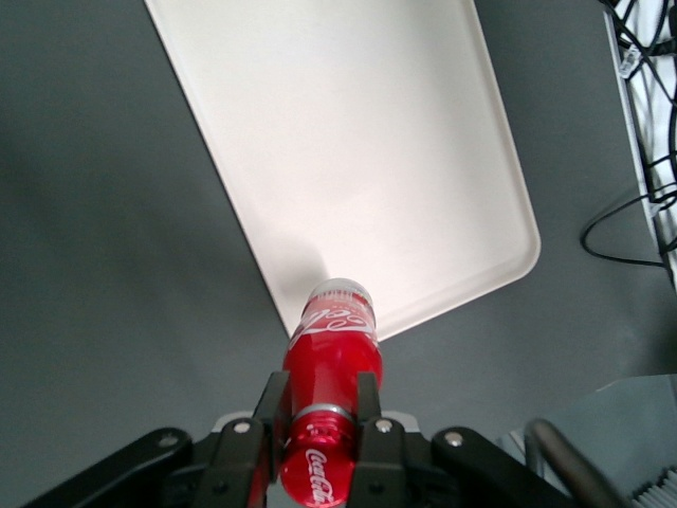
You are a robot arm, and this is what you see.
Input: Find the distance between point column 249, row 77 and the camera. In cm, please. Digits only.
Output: 33.0
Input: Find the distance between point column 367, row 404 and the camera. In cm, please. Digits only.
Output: 12.4
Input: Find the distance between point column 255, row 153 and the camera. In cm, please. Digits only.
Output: 33.9
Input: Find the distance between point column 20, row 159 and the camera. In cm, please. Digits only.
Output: 31.0
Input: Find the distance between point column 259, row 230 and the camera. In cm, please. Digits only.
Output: 34.9
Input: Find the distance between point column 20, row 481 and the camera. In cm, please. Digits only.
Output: 34.6
